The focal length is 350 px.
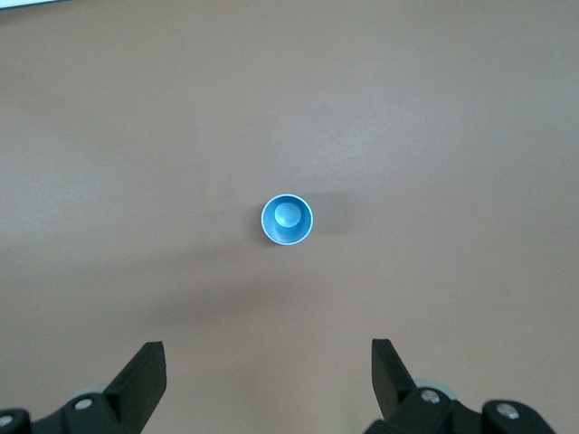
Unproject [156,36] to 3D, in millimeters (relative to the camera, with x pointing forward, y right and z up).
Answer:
(611, -237, 320)

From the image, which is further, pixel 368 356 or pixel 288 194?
pixel 368 356

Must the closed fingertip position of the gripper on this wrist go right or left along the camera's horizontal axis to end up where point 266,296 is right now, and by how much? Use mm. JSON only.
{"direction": "left", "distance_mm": 37}

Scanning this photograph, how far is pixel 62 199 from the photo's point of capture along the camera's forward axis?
641mm

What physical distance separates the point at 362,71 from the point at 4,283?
769 mm

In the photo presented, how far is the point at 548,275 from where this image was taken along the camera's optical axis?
635 mm

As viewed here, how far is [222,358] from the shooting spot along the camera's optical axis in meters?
0.66

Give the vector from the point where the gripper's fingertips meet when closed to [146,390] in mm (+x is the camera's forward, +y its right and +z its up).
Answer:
(-32, -45, -6)

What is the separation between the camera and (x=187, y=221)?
64.4cm

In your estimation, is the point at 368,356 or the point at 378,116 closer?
the point at 378,116

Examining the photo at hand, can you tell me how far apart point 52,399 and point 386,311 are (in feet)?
2.19

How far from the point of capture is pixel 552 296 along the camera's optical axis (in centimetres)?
63.9

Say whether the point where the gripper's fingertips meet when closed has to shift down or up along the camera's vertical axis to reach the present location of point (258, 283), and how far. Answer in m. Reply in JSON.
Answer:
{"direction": "down", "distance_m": 0.061}

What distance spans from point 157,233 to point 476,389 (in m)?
0.67

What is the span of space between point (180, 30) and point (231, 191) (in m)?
0.29

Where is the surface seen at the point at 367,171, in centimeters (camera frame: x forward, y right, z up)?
(62.7, 13.6, 8.4)

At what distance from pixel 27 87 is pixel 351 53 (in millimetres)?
581

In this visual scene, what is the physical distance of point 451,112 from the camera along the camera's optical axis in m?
0.61

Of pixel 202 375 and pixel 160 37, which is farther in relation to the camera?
pixel 202 375

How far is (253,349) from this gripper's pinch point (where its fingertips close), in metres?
0.54

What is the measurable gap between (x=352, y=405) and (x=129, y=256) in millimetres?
508

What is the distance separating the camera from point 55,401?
67.7cm

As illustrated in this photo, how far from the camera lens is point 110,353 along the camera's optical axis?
0.67 meters

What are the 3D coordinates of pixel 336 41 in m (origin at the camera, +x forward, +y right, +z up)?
(0.605, 0.079, 0.309)

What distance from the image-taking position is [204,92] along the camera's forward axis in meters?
0.62
